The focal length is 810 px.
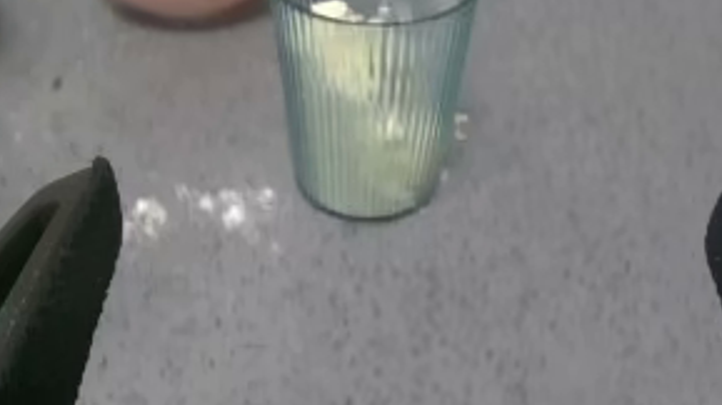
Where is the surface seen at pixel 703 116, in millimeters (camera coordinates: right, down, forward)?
(183, -46, 439)

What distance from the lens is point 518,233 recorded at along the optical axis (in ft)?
1.227

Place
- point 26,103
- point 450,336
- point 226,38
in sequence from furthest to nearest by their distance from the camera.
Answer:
point 226,38 → point 26,103 → point 450,336

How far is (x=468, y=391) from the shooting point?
1.024 ft

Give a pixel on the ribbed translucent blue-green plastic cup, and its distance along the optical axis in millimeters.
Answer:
(373, 68), 316 millimeters

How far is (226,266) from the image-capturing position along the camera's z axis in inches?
14.07

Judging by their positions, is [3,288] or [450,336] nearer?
[3,288]

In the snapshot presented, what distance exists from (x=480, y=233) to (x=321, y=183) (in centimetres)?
7.7

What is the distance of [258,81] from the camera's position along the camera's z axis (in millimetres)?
459

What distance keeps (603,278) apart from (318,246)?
12.6cm

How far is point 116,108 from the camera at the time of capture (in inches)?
17.23

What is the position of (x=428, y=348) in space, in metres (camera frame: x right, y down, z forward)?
(0.027, 0.059, 0.327)

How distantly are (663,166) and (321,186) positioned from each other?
0.173 m

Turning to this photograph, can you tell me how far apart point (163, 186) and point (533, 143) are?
0.188m

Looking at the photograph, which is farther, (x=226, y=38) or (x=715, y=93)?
(x=226, y=38)

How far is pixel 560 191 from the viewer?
39.6 centimetres

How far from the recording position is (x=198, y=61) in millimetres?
472

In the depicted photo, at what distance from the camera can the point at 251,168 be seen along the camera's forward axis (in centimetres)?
40.4
